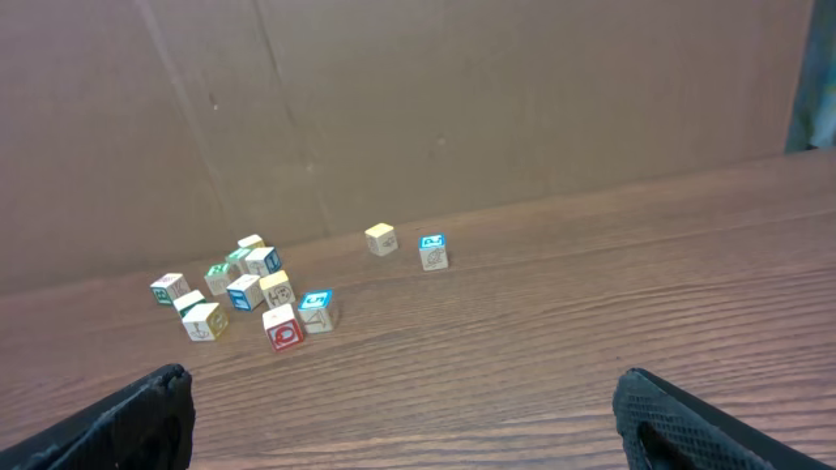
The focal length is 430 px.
Relative to the end effector, the white block at pixel (204, 320) falls on the left.
Measured from the camera, the white block at pixel (204, 320) is 18 inches away.
